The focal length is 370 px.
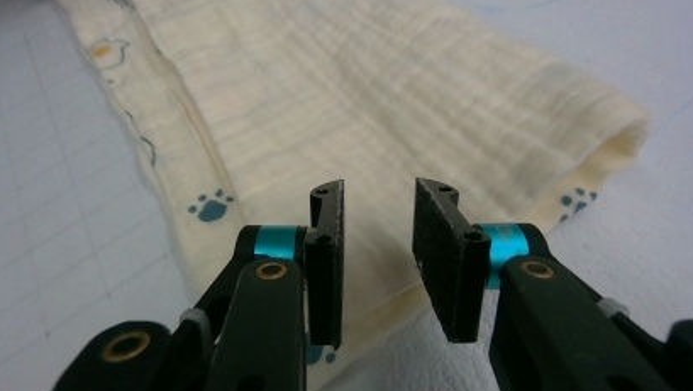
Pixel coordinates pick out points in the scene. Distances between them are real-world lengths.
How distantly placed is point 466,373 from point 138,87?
0.647 ft

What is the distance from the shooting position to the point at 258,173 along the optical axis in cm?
15.0

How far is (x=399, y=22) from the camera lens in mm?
184

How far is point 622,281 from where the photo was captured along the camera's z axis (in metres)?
0.11

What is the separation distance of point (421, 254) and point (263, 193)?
7.5 centimetres

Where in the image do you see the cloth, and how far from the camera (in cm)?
(365,97), 16.2 cm

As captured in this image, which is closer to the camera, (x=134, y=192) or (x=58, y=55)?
(x=134, y=192)

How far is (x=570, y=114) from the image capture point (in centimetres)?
12.4

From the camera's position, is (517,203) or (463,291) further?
(517,203)

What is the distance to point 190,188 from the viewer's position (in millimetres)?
152

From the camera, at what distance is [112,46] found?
21.0cm

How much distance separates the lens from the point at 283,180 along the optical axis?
5.78 inches

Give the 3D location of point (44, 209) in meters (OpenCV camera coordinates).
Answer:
(-0.132, 0.006, 0.158)

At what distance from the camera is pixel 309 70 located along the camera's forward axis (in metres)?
0.18

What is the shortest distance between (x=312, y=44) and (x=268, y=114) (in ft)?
0.15

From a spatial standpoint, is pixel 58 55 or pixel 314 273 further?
pixel 58 55

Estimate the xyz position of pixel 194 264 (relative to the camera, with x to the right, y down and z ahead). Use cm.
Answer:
(-5.6, 2.6, 13.4)

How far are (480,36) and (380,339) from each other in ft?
0.45
